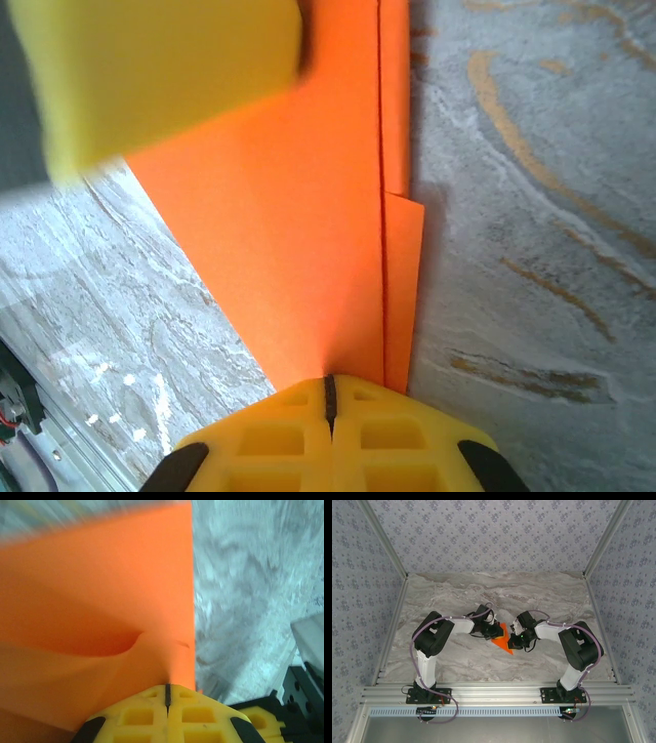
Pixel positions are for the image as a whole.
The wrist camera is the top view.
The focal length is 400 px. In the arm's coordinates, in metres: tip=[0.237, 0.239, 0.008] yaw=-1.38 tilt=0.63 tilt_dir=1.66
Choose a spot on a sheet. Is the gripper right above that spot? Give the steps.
Sheet: pixel (297, 225)
Spot straight below the gripper: (339, 392)
Offset right in the image ≈ -0.007 m
Offset up in the image ≈ 0.041 m
Image right, in the arm's axes = (cos(yaw), sin(yaw)) = (cos(-1.38), sin(-1.38)) = (0.190, -0.982)
Image up, in the arm's axes = (-sin(yaw), cos(yaw)) = (0.982, 0.190)
Move = offset right × image right + offset up × image up = -0.007 × (0.190, -0.982) + 0.041 × (0.982, 0.190) = (0.039, 0.015) m
Target = tip + move = (0.237, 0.239) + (0.039, 0.015) = (0.276, 0.254) m
Length of the move = √(0.039² + 0.015²) = 0.042 m
Lined up (within 0.02 m)? 0.042 ≥ 0.02, so no
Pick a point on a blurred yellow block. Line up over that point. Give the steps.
Blurred yellow block: pixel (154, 71)
Spot straight below the gripper: (339, 392)
Offset right in the image ≈ -0.005 m
Offset up in the image ≈ 0.069 m
Image right, in the arm's axes = (cos(yaw), sin(yaw)) = (cos(-1.38), sin(-1.38)) = (0.190, -0.982)
Image up, in the arm's axes = (-sin(yaw), cos(yaw)) = (0.982, 0.190)
Move = offset right × image right + offset up × image up = -0.005 × (0.190, -0.982) + 0.069 × (0.982, 0.190) = (0.067, 0.018) m
Target = tip + move = (0.237, 0.239) + (0.067, 0.018) = (0.304, 0.257) m
Length of the move = √(0.067² + 0.018²) = 0.069 m
Lined up before the move (within 0.02 m)? 0.069 ≥ 0.02, so no
